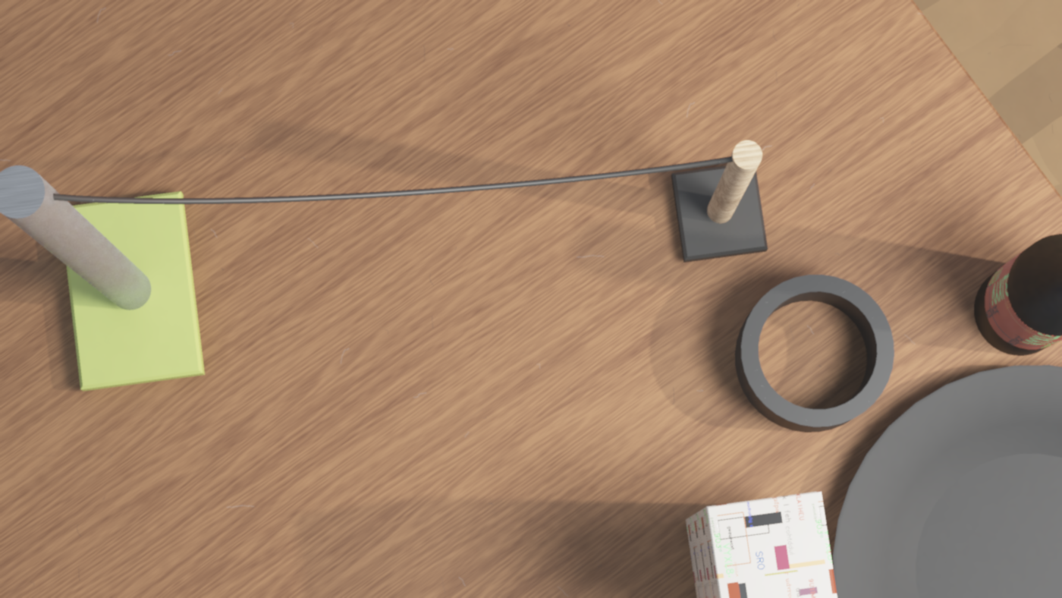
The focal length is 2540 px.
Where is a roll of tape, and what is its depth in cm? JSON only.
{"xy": [850, 306], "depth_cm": 164.0}
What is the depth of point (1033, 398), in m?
1.649
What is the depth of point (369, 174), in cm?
168.4
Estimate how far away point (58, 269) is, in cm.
167.5
